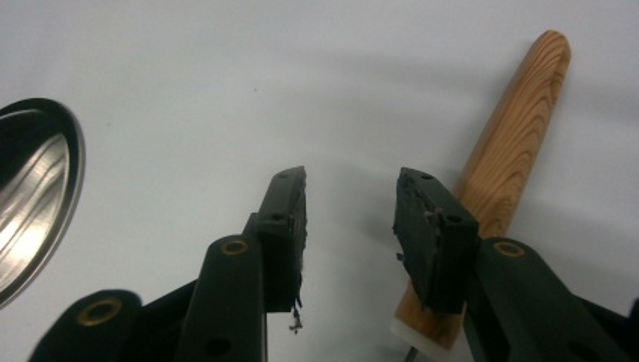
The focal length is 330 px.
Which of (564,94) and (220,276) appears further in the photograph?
(564,94)

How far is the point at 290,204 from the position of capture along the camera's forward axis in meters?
0.084

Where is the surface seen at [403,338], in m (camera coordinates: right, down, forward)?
(0.028, 0.053, 0.109)

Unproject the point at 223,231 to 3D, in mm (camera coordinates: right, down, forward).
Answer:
(-45, 24, 154)

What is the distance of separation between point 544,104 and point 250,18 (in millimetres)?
157

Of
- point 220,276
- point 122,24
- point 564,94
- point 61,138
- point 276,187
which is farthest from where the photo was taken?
point 122,24

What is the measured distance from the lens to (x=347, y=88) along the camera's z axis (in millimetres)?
157

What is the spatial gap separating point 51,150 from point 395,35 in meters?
0.215

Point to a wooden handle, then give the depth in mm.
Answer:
(511, 151), 119 mm

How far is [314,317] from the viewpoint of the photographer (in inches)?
5.13

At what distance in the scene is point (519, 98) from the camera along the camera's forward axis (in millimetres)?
125

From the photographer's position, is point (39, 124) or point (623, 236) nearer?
point (623, 236)

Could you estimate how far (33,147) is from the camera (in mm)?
208

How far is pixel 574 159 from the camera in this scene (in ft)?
0.389

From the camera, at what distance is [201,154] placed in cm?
17.2

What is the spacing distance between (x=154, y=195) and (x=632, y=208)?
0.203 metres

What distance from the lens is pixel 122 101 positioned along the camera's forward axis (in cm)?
20.4

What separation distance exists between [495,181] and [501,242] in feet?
0.171
